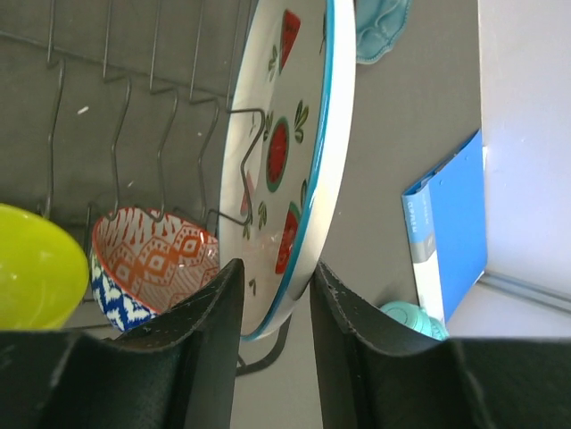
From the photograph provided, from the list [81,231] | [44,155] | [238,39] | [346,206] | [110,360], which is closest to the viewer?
[110,360]

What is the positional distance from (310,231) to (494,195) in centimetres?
68.2

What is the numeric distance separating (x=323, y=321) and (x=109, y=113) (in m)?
0.237

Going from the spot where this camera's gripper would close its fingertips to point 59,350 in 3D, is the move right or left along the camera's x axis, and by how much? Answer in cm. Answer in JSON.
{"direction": "left", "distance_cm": 1.8}

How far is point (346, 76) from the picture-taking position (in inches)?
4.77

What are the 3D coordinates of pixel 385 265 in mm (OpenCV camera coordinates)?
(151, 72, 524)

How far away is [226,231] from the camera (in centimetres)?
28.5

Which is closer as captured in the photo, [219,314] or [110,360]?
[110,360]

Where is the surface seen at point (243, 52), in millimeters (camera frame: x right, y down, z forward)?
(-38, -148, 312)

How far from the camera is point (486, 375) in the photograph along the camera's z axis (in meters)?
0.032

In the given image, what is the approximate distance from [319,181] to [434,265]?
0.533 m

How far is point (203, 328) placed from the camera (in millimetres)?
77

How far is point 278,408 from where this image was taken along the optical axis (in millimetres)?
442

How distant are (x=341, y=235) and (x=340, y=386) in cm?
38.2

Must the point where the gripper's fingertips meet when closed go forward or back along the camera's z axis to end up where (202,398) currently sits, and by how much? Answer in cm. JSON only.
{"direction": "back", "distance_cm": 7.8}

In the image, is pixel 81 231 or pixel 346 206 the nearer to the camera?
pixel 81 231

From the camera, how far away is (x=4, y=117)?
221mm

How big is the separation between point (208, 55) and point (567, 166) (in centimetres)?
58.7

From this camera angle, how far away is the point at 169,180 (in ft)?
0.969

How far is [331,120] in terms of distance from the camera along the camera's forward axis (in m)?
0.120

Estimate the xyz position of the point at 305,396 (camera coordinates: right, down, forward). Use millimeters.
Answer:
(27, 241, 470)

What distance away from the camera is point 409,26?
1.459 feet

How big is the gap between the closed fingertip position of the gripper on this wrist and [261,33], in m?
0.171

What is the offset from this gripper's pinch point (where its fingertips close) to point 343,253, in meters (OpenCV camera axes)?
(0.080, 0.027, 0.308)

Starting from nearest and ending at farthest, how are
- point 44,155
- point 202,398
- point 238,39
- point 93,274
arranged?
1. point 202,398
2. point 93,274
3. point 44,155
4. point 238,39

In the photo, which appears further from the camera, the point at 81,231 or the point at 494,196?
the point at 494,196

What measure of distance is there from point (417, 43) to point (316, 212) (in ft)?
1.444
